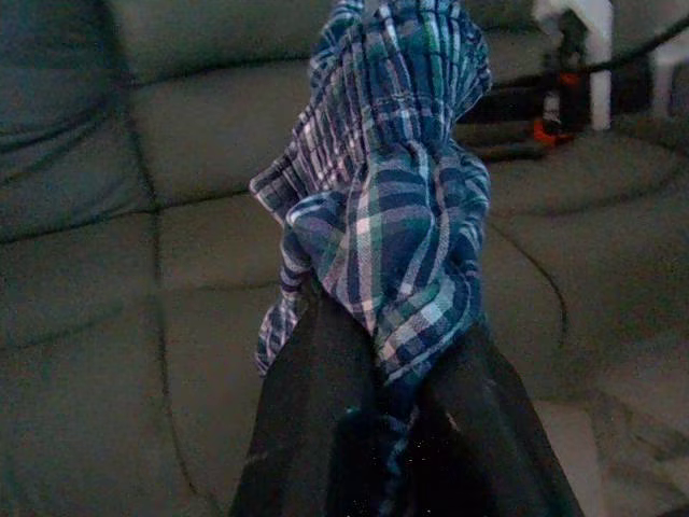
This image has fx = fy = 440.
Question: Depth reading at pixel (118, 438)? A rough figure will do. Reply in plain English.
Answer: 460 millimeters or so.

Question: How distant is pixel (334, 338) from pixel (118, 438)? A rough figure will do. Reply in plain English.
Answer: Roughly 499 millimeters in a straight line.

Question: Estimate how far from the lens pixel (334, 338) is. A rough figure will do. Reply in plain English.
Answer: 64 millimeters from the camera.

